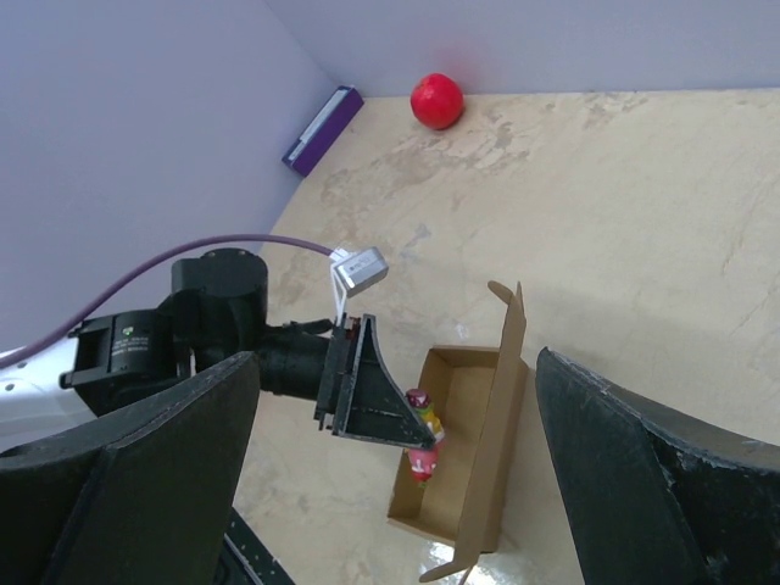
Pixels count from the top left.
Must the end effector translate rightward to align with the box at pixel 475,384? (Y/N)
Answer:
Y.
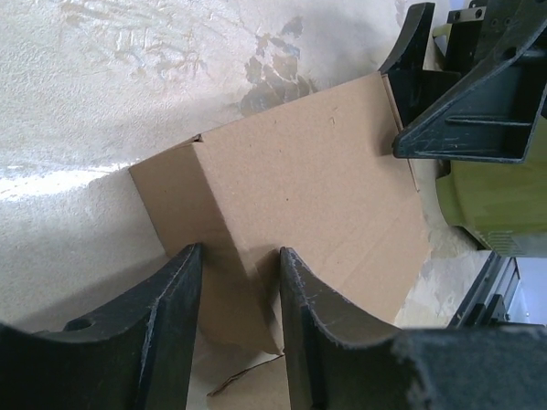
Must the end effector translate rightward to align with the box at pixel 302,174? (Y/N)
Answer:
Y.
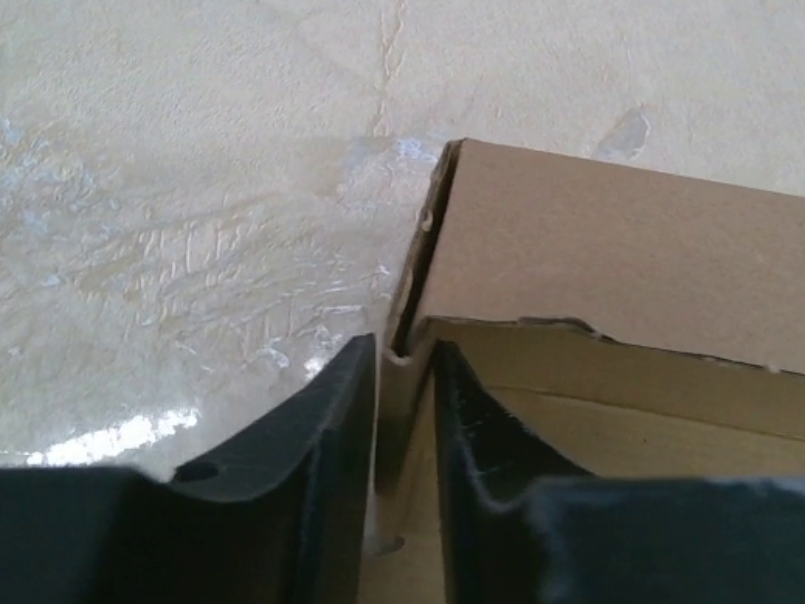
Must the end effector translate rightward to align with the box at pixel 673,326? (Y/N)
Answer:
Y.
